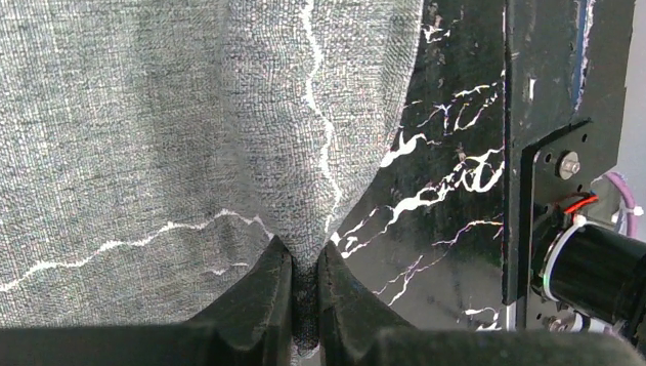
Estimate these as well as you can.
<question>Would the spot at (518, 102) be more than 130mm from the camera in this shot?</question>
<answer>Yes.</answer>
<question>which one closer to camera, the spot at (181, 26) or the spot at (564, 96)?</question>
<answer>Pretty sure it's the spot at (181, 26).</answer>
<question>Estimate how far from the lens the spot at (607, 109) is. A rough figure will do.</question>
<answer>It's about 325mm away.</answer>
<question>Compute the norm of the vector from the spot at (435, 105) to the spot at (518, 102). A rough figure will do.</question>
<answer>They're about 72mm apart.</answer>
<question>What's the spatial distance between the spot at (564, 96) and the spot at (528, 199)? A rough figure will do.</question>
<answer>Approximately 73mm.</answer>
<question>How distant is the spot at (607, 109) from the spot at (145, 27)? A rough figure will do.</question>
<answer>Estimated: 319mm.</answer>
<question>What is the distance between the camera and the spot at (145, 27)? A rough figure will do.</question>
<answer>150mm from the camera.</answer>
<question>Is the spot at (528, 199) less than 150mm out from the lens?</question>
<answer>No.</answer>
